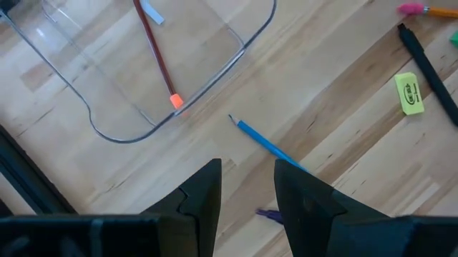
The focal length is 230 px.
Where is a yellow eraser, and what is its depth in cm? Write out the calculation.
Location: (406, 78)
Edges: (404, 73), (414, 113)
Apparent size = √((414 − 404)² + (113 − 73)²) = 41 px
Actual size ≈ 4.9 cm
Distance = focal length × actual size / apparent size = 230 × 4.9 / 41 = 27.5 cm
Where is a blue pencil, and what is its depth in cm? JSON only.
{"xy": [274, 150], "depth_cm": 26.7}
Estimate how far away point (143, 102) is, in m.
0.273
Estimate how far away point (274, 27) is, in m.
0.278
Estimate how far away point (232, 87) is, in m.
0.275
